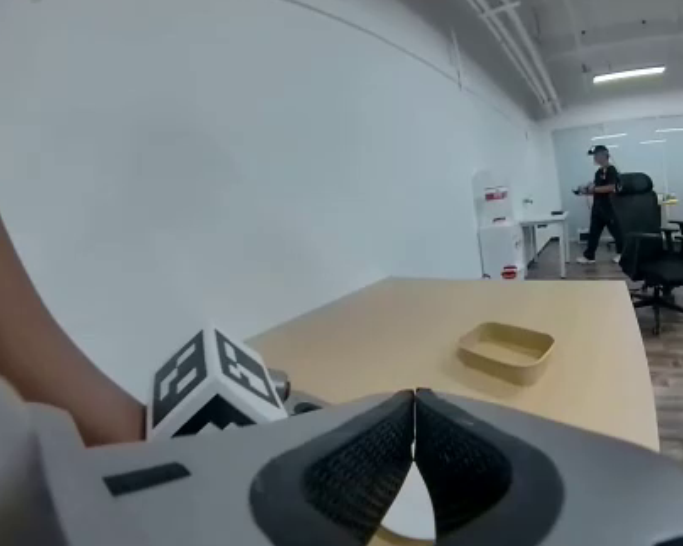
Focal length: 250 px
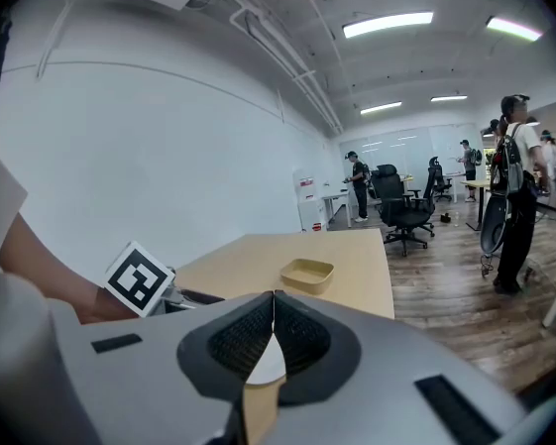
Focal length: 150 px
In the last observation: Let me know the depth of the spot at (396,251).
The range from the camera to the spot at (396,251) is 1.616 meters.
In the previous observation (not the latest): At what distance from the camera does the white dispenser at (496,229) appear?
The depth of the white dispenser at (496,229) is 1.710 meters.
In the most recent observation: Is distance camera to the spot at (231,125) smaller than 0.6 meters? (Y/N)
N
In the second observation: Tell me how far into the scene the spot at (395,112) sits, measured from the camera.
Looking through the camera, the spot at (395,112) is about 3.143 meters away.
